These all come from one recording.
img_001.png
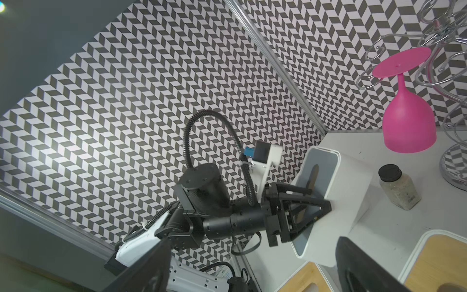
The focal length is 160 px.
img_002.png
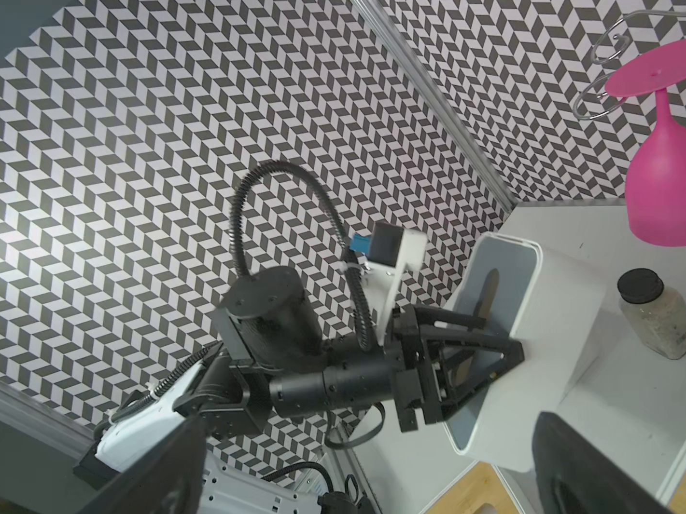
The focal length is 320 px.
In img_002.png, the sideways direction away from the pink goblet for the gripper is left.
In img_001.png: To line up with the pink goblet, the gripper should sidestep right.
